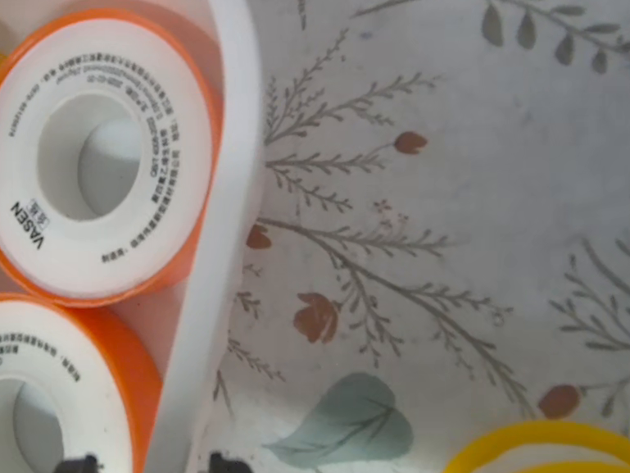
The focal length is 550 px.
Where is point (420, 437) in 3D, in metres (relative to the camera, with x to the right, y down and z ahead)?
(0.022, 0.043, 0.147)

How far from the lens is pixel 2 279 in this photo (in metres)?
0.153

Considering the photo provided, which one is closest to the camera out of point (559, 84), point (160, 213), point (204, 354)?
point (204, 354)

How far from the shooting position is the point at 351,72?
6.03 inches

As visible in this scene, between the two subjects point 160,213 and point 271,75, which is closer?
point 160,213

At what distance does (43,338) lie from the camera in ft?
0.421

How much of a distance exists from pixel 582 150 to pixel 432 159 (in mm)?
30

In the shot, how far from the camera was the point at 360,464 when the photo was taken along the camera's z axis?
0.485 feet

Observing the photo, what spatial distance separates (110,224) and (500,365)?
95 mm

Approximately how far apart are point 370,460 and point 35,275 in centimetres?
9.2

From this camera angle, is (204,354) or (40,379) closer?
(204,354)

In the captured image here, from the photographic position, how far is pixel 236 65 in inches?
3.86

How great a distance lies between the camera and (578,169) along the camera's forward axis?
147 millimetres

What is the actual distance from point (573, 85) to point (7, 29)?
157 millimetres

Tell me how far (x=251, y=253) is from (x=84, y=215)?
46 millimetres

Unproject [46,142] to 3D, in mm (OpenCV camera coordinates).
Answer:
(-71, -23, 133)

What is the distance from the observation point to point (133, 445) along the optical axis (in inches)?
5.01

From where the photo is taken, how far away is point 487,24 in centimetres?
15.1

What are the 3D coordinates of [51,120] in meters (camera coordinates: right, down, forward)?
(-0.069, -0.029, 0.132)

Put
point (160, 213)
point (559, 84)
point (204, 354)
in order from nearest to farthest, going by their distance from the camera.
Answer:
point (204, 354) < point (160, 213) < point (559, 84)

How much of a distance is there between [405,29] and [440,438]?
9.4 centimetres

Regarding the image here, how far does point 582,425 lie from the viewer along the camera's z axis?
144mm
